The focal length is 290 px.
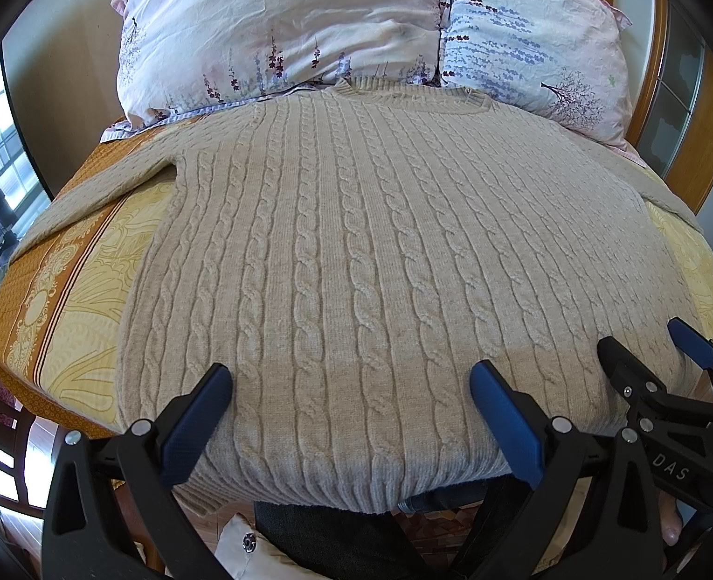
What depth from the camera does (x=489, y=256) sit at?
0.465ft

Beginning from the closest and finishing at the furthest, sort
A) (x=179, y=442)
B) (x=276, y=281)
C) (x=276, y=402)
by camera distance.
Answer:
(x=179, y=442)
(x=276, y=402)
(x=276, y=281)

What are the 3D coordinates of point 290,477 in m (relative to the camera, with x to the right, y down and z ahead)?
(-0.024, 0.070, 0.089)

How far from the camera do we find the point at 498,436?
3.13 inches

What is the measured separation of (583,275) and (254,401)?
0.621 feet

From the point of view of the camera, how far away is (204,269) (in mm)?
134

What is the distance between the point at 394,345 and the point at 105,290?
18.7 cm

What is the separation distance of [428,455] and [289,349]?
0.068 metres

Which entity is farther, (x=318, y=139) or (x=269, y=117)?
(x=269, y=117)

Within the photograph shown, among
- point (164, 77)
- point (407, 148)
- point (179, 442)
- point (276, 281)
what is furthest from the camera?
point (164, 77)

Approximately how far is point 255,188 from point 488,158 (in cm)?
19.5

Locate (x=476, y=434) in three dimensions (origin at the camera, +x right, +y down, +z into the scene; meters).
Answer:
(0.046, 0.055, 0.093)

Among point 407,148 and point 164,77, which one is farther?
point 164,77

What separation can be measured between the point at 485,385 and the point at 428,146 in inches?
8.05

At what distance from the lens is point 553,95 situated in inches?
11.12

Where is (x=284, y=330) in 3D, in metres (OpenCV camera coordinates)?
(-0.030, 0.017, 0.116)

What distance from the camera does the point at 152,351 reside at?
0.106 meters

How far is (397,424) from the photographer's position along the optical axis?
0.317 ft

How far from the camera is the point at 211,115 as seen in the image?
323mm

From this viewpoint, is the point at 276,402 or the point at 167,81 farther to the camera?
the point at 167,81

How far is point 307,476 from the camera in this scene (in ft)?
0.291

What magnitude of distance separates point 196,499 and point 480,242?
0.197m

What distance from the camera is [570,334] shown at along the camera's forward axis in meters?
0.113
